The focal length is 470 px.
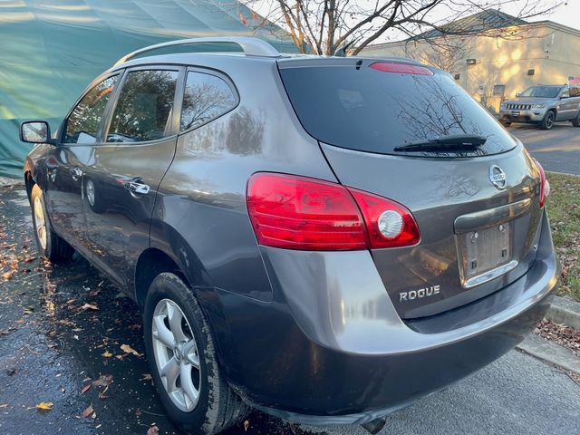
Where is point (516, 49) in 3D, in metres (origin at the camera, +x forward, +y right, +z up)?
(27.69, 13.35, 9.93)

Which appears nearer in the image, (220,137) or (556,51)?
(220,137)

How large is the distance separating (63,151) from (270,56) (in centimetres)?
227

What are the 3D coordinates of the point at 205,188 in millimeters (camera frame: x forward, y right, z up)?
(2027, -366, 127)

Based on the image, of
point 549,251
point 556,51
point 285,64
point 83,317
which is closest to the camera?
point 285,64

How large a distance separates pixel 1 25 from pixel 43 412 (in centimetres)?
941

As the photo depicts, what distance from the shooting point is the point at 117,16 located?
11508mm

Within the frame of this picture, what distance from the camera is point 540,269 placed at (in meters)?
2.41

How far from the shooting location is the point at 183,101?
245 cm

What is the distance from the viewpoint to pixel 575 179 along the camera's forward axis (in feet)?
23.9

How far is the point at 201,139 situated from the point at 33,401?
1.78m

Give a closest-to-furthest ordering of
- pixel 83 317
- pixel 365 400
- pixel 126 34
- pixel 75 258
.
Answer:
pixel 365 400 < pixel 83 317 < pixel 75 258 < pixel 126 34

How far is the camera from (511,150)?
7.69ft

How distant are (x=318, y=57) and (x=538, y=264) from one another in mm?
1552

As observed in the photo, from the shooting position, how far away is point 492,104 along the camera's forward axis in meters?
29.6

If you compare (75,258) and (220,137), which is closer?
(220,137)

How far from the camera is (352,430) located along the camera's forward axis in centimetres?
243

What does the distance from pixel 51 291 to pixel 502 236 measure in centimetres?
363

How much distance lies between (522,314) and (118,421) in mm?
2078

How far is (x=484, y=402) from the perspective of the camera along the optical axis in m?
2.68

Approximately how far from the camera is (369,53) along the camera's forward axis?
960 inches

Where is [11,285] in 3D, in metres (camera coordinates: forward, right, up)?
(4.18, -2.48, -0.61)

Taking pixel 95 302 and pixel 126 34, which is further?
pixel 126 34
